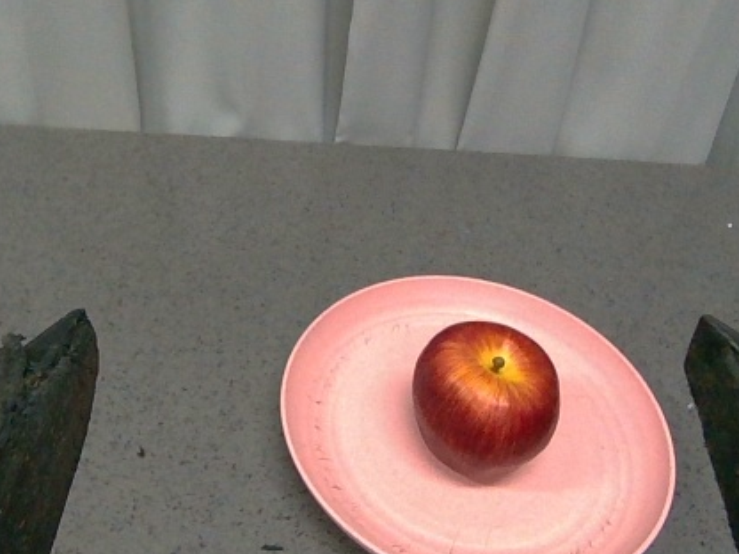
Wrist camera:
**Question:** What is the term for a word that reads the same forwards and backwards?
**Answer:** Such a word is called a palindrome.

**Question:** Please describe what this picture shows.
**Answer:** A red apple rests on a pink plate upon a speckled grey surface, with a pale curtain behind it and dark gripper fingers at the left and right edges.

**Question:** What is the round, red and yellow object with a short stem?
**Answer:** A red apple

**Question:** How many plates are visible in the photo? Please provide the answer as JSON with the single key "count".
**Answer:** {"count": 1}

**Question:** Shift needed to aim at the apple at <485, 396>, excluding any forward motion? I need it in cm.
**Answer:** It needs 7.5 cm right and 20.0 cm down.

